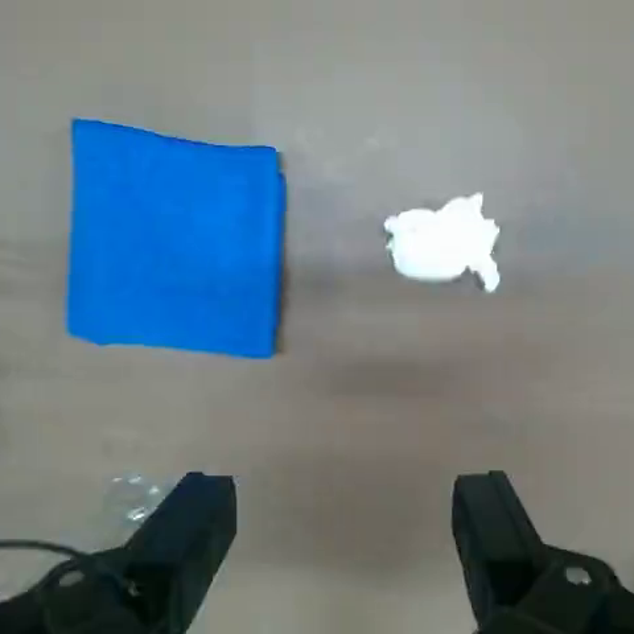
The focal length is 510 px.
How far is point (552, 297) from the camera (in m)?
0.468
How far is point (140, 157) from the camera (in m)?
0.420
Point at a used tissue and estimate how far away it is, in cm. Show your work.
Location: (441, 245)
Edges: (393, 261), (495, 240)
Apparent size = sqrt((495 - 393)^2 + (261 - 240)^2) = 104 px
True size: about 9.2 cm
Distance from the camera = focal length * true size / apparent size = 510 * 9.2 / 104 = 45.1 cm
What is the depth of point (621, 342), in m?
0.478
